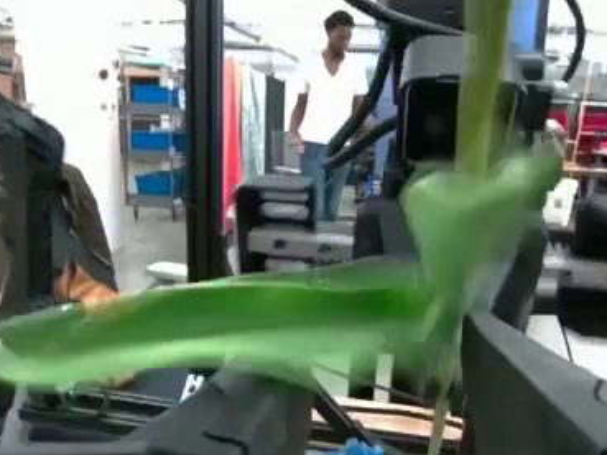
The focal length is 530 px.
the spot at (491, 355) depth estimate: 8.5cm
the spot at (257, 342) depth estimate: 8.8cm
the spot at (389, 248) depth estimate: 21.2cm
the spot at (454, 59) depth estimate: 24.9cm
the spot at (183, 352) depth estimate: 8.8cm
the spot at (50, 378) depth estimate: 8.6cm
